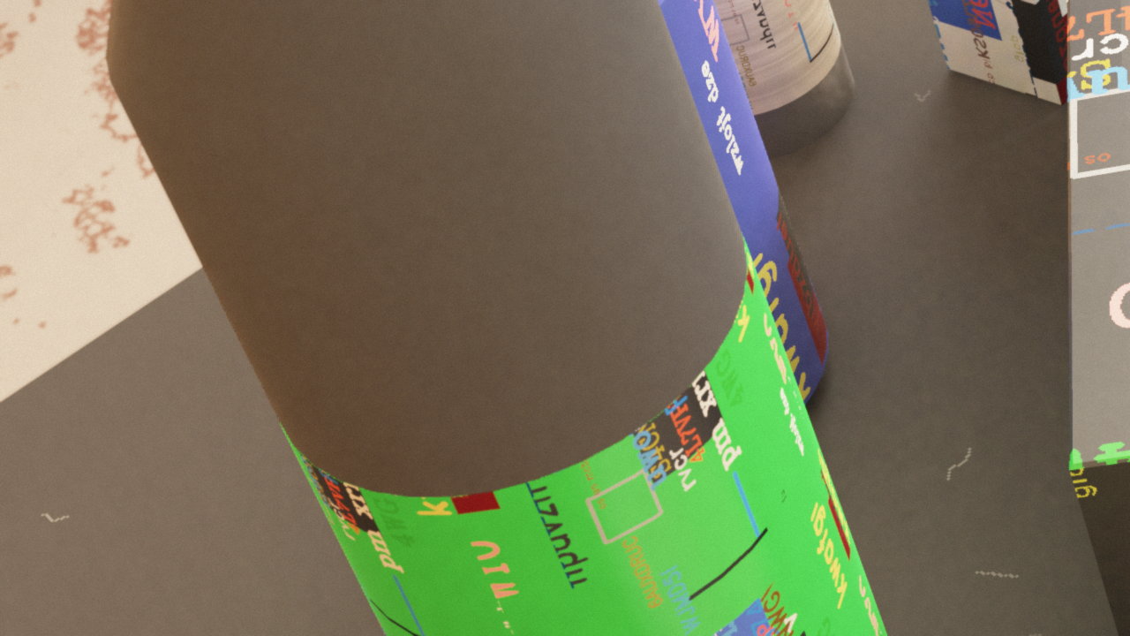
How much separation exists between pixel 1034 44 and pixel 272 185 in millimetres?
352

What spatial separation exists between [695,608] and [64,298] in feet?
5.140

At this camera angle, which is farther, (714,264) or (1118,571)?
(1118,571)

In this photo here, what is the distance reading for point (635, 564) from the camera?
57.4 centimetres

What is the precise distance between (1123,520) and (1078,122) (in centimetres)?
10.5

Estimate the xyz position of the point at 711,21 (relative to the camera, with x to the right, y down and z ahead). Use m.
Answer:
(0.032, -0.064, 0.726)

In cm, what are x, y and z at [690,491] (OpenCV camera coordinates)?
(2.1, 3.0, 57.2)

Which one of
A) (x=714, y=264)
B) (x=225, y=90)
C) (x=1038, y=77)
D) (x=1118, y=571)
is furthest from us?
(x=1038, y=77)

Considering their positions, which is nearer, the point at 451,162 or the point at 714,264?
the point at 451,162

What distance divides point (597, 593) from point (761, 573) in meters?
0.033

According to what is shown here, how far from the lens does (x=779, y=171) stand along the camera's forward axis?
2.804 ft

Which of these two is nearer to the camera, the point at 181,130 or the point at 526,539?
the point at 181,130

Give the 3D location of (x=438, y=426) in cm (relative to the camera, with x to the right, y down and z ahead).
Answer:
(-2.1, 1.8, 55.0)

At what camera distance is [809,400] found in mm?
787

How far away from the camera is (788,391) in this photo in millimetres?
597

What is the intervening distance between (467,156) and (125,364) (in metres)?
0.377

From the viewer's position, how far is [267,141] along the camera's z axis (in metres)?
0.514

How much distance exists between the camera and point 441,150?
0.515m

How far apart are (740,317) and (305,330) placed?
7.8 cm

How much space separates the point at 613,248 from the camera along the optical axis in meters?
0.540

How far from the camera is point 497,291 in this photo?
1.748 feet

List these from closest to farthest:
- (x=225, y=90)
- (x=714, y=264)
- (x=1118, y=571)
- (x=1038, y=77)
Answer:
(x=225, y=90), (x=714, y=264), (x=1118, y=571), (x=1038, y=77)

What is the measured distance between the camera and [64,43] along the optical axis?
2339 mm
